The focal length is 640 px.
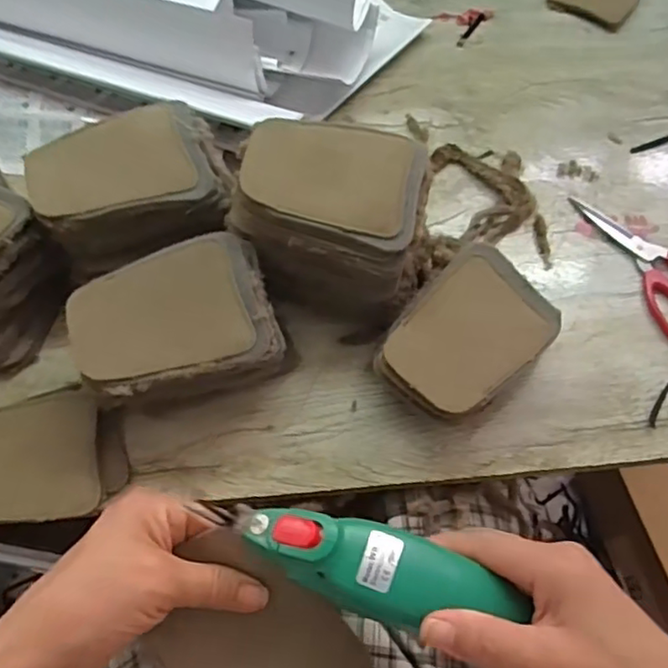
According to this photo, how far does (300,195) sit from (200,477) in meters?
0.216

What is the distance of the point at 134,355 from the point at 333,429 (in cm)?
15.4

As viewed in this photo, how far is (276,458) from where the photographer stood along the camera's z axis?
0.478m

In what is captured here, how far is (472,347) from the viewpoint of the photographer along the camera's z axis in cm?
46.4

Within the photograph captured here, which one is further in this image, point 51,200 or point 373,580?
point 51,200

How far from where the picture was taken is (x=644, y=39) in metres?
0.694

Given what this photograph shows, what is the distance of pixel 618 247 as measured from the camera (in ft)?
1.863

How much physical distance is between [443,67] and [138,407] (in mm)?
457

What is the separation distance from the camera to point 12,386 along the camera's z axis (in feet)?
1.626

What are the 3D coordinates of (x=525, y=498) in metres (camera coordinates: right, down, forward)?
(0.313, 0.267, 1.007)

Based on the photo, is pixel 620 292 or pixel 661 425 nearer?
pixel 661 425

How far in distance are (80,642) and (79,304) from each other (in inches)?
9.54

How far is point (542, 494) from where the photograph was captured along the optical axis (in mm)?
1008

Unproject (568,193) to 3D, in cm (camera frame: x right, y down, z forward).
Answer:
(21.9, -13.0, 60.1)

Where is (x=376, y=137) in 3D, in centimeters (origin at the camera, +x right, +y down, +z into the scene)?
(3.1, -13.8, 46.6)

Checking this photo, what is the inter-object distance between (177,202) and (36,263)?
0.117 m

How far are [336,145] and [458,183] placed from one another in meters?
0.184

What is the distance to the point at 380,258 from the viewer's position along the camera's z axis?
0.451 m

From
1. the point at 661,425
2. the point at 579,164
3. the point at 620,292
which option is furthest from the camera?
the point at 579,164

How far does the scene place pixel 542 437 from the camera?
489 mm

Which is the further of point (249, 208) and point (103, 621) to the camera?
point (249, 208)

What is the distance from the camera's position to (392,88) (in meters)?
0.658

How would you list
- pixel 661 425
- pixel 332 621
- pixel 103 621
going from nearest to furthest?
pixel 103 621 → pixel 332 621 → pixel 661 425
